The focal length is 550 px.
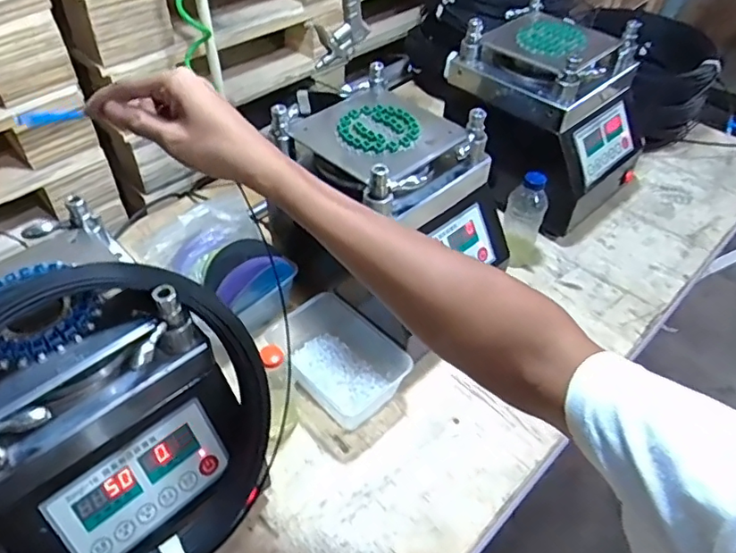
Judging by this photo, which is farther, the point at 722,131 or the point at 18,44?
the point at 722,131

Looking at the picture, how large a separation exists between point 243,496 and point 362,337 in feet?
0.980

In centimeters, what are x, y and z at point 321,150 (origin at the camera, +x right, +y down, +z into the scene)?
(-5.8, -15.6, 67.9)

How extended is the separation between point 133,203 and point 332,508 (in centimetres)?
78.8

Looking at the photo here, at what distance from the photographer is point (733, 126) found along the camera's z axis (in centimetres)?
125.9

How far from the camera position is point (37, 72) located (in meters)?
0.840

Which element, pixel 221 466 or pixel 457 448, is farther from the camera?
pixel 457 448

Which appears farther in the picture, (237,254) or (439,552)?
(237,254)

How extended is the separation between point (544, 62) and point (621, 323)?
41.9 cm

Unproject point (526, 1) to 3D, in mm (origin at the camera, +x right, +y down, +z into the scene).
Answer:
(294, -511, 1026)

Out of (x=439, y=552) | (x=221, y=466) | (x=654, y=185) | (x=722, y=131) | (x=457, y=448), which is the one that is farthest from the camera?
(x=722, y=131)

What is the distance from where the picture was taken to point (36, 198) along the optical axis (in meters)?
1.021

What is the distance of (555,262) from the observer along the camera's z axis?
0.951 meters

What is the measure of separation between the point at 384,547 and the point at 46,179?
0.821m

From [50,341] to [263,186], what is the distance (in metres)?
0.229

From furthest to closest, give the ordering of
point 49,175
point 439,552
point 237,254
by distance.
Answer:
point 49,175
point 237,254
point 439,552

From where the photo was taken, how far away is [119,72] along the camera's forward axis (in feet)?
3.082

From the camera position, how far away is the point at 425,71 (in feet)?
4.240

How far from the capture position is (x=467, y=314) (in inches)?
15.51

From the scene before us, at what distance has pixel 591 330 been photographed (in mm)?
853

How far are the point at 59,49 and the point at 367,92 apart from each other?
50.0 cm

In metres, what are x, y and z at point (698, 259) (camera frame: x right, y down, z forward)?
(0.568, -0.030, 0.977)

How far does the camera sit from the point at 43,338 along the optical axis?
0.454 meters
